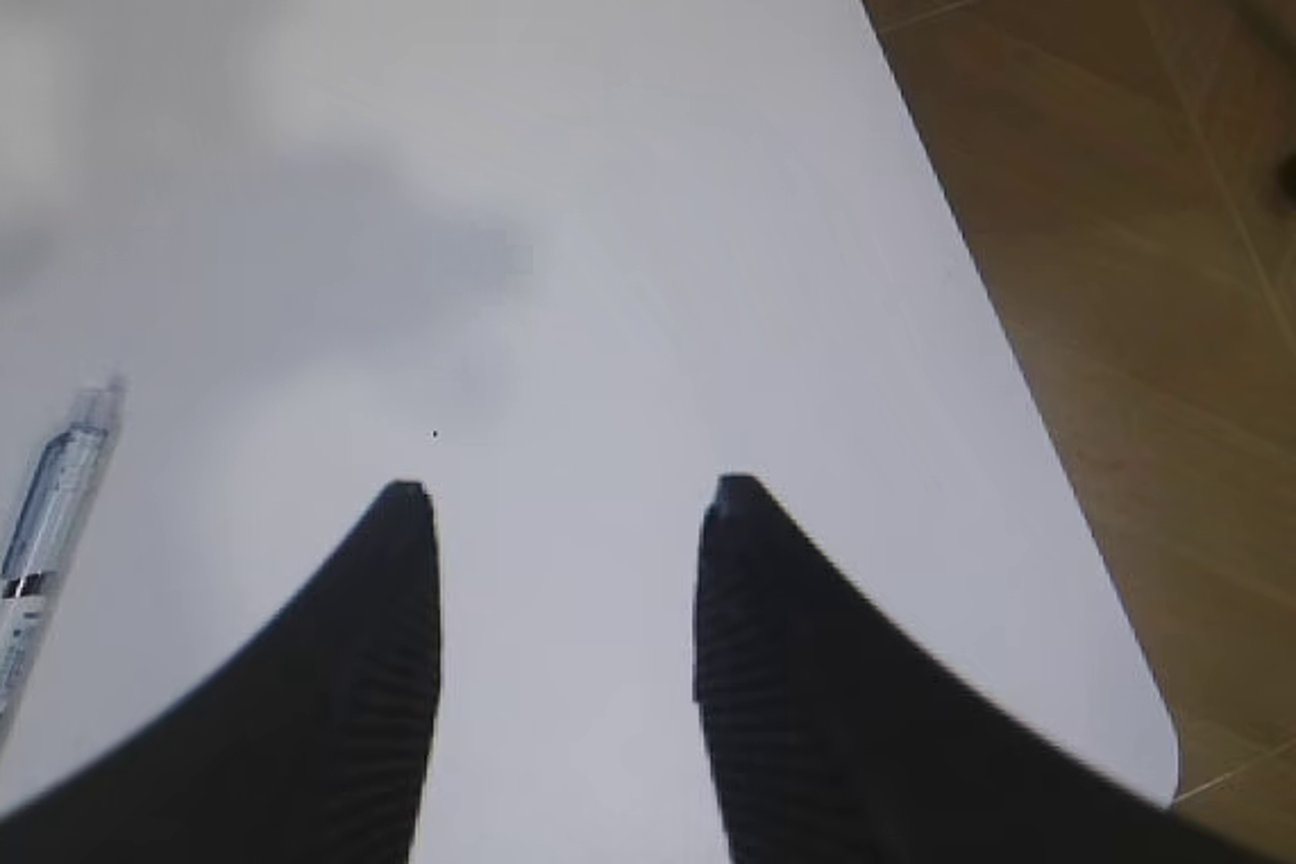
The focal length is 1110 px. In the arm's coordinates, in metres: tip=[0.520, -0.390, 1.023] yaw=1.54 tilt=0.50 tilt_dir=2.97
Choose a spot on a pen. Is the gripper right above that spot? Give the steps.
Pen: pixel (73, 461)
Where the gripper would land: (490, 404)
Offset right in the image ≈ -0.123 m
Offset up in the image ≈ -0.015 m
Image right, in the arm's axes = (cos(yaw), sin(yaw)) = (cos(1.54), sin(1.54)) = (0.031, 1.000)
Image up, in the arm's axes = (-sin(yaw), cos(yaw)) = (-1.000, 0.031)
Move = offset right * image right + offset up * image up = -0.123 * (0.031, 1.000) + (-0.015) * (-1.000, 0.031) = (0.011, -0.123) m
Goal = tip + move = (0.520, -0.390) + (0.011, -0.123) = (0.531, -0.513) m
Distance to move = sqrt(0.011^2 + (-0.123)^2) = 0.123 m
Lined up (within 0.02 m)? 0.123 >= 0.02, so no
